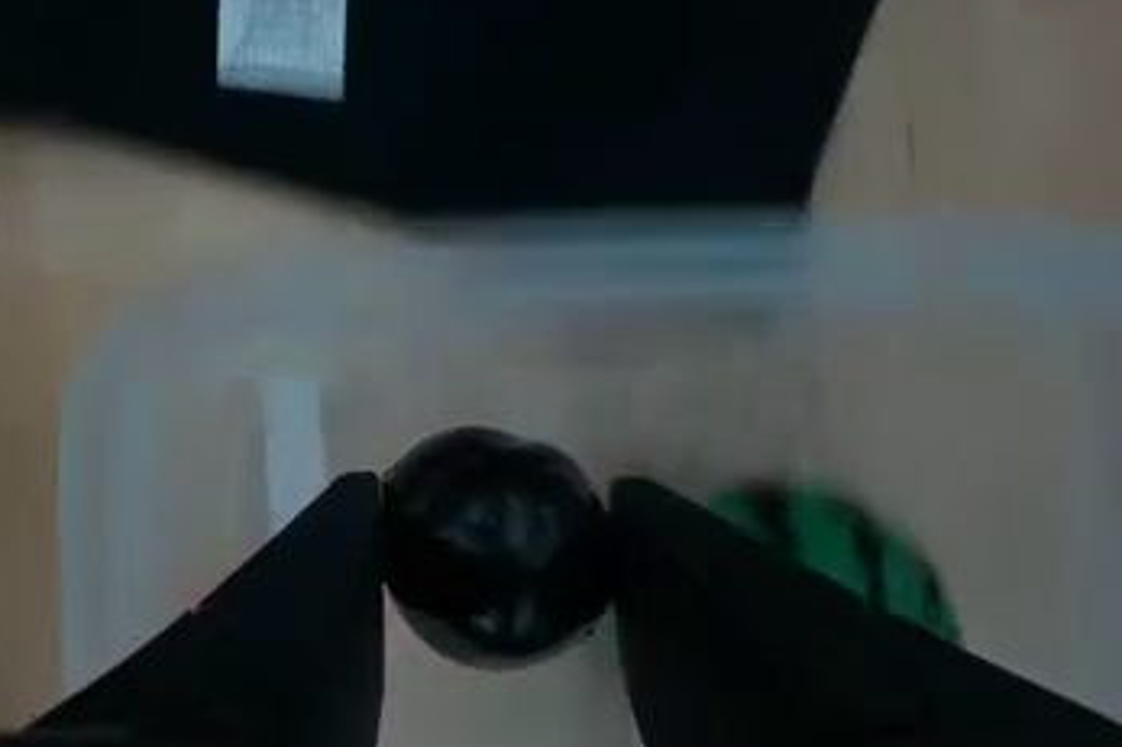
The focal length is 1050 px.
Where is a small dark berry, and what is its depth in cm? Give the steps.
Location: (496, 548)
Edges: (496, 431), (496, 667)
Apparent size = 667 − 431 = 236 px
True size ≈ 2.3 cm
Distance from the camera = focal length × true size / apparent size = 1050 × 2.3 / 236 = 10.2 cm
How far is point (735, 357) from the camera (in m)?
0.234
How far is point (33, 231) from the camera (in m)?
0.209
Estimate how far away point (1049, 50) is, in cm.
24.8
